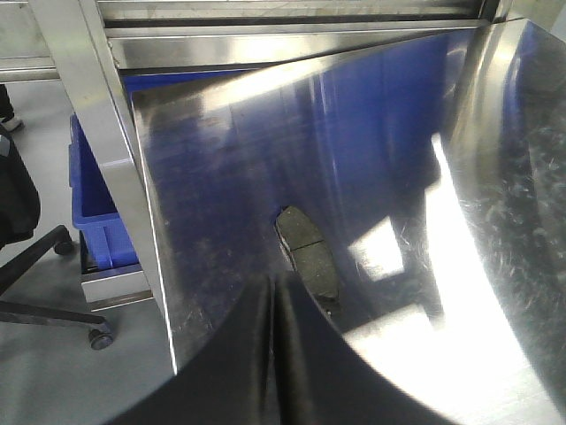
Please tell me the depth of pixel (392, 57) as seen from the camera. Give it in inches. Number only.
Answer:
24.4
Please tell me the depth of pixel (521, 102) as seen from the camera. Give it in inches. Number only.
Answer:
21.0
Please tell me the depth of pixel (294, 128) as seen from the camera. Give it in inches. Number only.
Answer:
20.1
Please tell me the depth of pixel (90, 177) as seen from the camera. Give it in inches. Number only.
Answer:
35.4
Please tell me the depth of pixel (448, 189) as seen from the camera. Give it in inches. Number only.
Answer:
17.0
Please tell me the depth of pixel (331, 231) as seen from the camera. Give it in inches. Number only.
Answer:
15.6
Estimate the real-world distance between pixel (194, 59) and pixel (392, 57). Give it in inches. Number only.
Answer:
10.9
